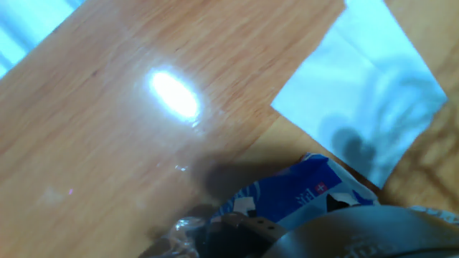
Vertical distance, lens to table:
25 cm
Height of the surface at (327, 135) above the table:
0 cm
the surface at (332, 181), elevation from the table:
4 cm
